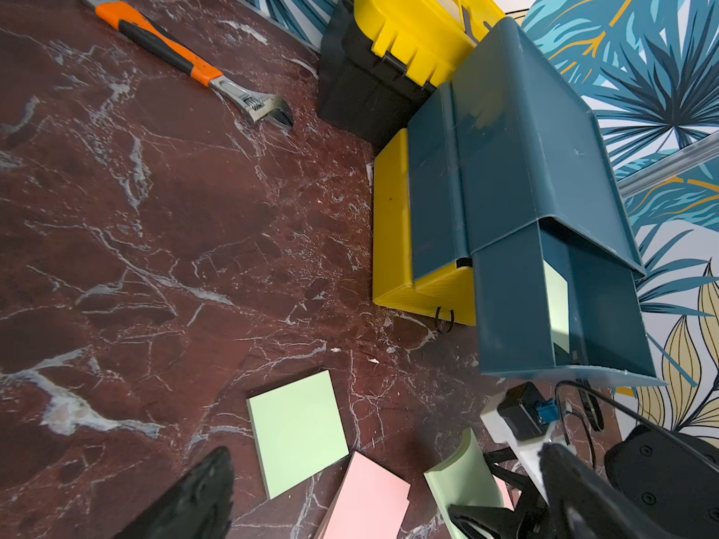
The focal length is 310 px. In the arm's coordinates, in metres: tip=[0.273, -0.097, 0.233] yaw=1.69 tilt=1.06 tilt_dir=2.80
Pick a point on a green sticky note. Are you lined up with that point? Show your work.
Green sticky note: at (296, 422)
Going straight down, the gripper lands at: (217, 443)
Gap right in the picture ≈ 0.061 m
Gap up in the picture ≈ 0.016 m
Picture right, in the arm's axes = (cos(yaw), sin(yaw)) = (cos(1.69), sin(1.69)) = (-0.119, 0.993)
Picture up, in the arm's axes = (-sin(yaw), cos(yaw)) = (-0.993, -0.119)
Move = gap right · picture right + gap up · picture up = 0.061 · (-0.119, 0.993) + 0.016 · (-0.993, -0.119) = (-0.023, 0.059) m
New position = tip + move = (0.273, -0.097) + (-0.023, 0.059) = (0.250, -0.038) m
Distance to move = √((-0.023)² + 0.059²) = 0.063 m
Lined up (within 0.02 m)? 0.063 ≥ 0.02, so no
